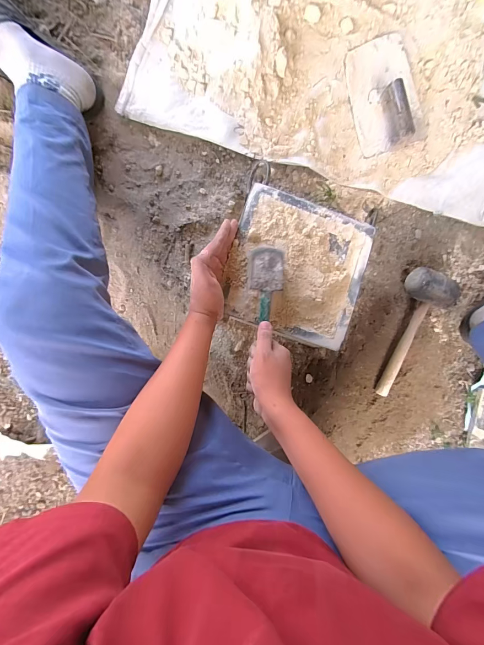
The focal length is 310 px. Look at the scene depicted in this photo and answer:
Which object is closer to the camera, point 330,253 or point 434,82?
point 330,253

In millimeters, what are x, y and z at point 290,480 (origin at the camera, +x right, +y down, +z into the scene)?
(68, 223, 433)

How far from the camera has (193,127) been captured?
2.057 feet

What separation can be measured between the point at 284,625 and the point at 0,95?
0.898 meters

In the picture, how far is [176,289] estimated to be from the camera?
65.7 centimetres

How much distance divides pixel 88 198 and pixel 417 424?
0.820 meters

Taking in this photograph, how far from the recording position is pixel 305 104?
64.8 centimetres

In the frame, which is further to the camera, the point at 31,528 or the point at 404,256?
the point at 404,256

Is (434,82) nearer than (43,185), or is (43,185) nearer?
(43,185)

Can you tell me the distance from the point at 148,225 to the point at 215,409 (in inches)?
15.99

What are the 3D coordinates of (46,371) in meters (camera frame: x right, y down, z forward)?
(-0.239, 0.060, 0.376)

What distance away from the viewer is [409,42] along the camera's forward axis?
0.654 meters

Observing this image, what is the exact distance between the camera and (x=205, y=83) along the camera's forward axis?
2.045ft

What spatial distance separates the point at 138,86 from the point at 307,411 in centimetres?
76.1

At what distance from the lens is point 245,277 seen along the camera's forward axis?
21.27 inches

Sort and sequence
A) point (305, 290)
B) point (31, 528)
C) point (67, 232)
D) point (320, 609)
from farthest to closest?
point (305, 290) → point (67, 232) → point (31, 528) → point (320, 609)

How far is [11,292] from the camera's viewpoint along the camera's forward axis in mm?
385

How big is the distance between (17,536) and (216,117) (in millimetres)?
718

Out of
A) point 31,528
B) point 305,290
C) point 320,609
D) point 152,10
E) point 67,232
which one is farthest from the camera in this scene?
point 152,10

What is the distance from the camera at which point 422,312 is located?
0.664m

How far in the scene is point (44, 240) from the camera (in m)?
0.423

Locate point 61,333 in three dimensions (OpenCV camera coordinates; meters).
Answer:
(-0.224, 0.014, 0.382)

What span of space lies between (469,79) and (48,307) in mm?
931
